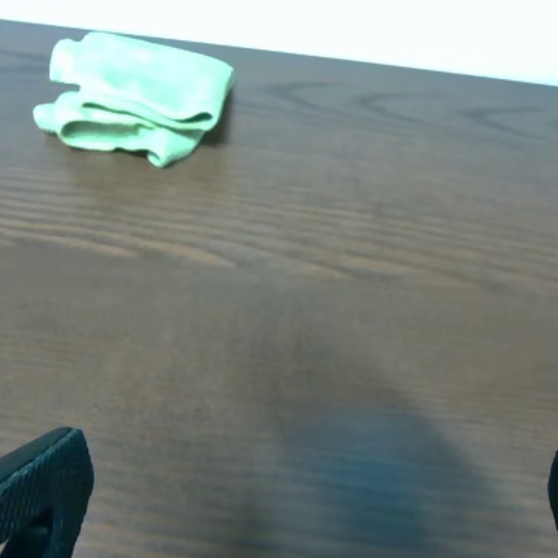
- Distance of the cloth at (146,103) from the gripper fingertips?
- 34.7 cm
